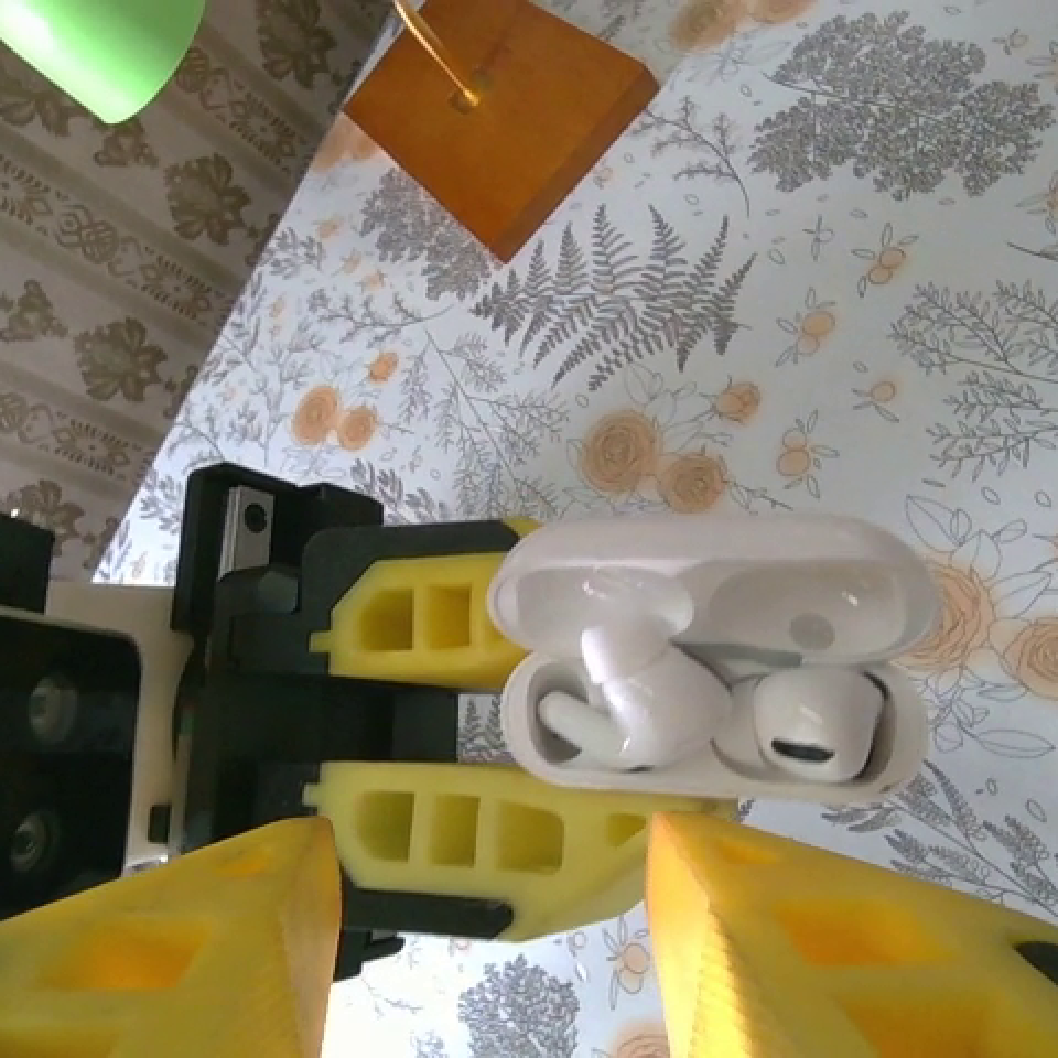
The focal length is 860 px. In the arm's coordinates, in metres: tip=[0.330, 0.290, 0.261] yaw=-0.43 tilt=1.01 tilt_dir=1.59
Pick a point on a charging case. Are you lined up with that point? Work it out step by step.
Charging case: at (757, 596)
Going straight down, the gripper lands at: (920, 885)
Error right in the image ≈ 0.023 m (as if seen from straight overhead; perspective puts the point's pixel left of the landing spot)
Error up in the image ≈ 0.033 m
Image right, in the arm's axes = (cos(yaw), sin(yaw)) = (cos(-0.43), sin(-0.43)) = (0.909, -0.417)
Image up, in the arm's axes = (-sin(yaw), cos(yaw)) = (0.417, 0.909)
Move = error right × image right + error up × image up = 0.023 × (0.909, -0.417) + 0.033 × (0.417, 0.909) = (0.035, 0.020) m
Goal = tip + move = (0.330, 0.290) + (0.035, 0.020) = (0.365, 0.310) m
Length of the move = √(0.035² + 0.020²) = 0.040 m
Lined up (within 0.02 m)? 0.040 ≥ 0.02, so no
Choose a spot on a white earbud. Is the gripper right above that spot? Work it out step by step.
White earbud: at (664, 710)
Going straight down, the gripper lands at: (920, 885)
Error right in the image ≈ 0.010 m (as if seen from straight overhead; perspective puts the point's pixel left of the landing spot)
Error up in the image ≈ 0.019 m
Image right, in the arm's axes = (cos(yaw), sin(yaw)) = (cos(-0.43), sin(-0.43)) = (0.909, -0.417)
Image up, in the arm's axes = (-sin(yaw), cos(yaw)) = (0.417, 0.909)
Move = error right × image right + error up × image up = 0.010 × (0.909, -0.417) + 0.019 × (0.417, 0.909) = (0.017, 0.013) m
Goal = tip + move = (0.330, 0.290) + (0.017, 0.013) = (0.347, 0.303) m
Length of the move = √(0.017² + 0.013²) = 0.021 m
Lined up (within 0.02 m)? 0.021 ≥ 0.02, so no
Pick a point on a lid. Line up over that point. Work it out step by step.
Lid: at (832, 589)
Going straight down, the gripper lands at: (920, 885)
Error right in the image ≈ 0.032 m (as if seen from straight overhead; perspective puts the point's pixel left of the landing spot)
Error up in the image ≈ 0.032 m
Image right, in the arm's axes = (cos(yaw), sin(yaw)) = (cos(-0.43), sin(-0.43)) = (0.909, -0.417)
Image up, in the arm's axes = (-sin(yaw), cos(yaw)) = (0.417, 0.909)
Move = error right × image right + error up × image up = 0.032 × (0.909, -0.417) + 0.032 × (0.417, 0.909) = (0.042, 0.016) m
Goal = tip + move = (0.330, 0.290) + (0.042, 0.016) = (0.372, 0.306) m
Length of the move = √(0.042² + 0.016²) = 0.045 m
Lined up to begin with (within 0.02 m)? 0.045 ≥ 0.02, so no
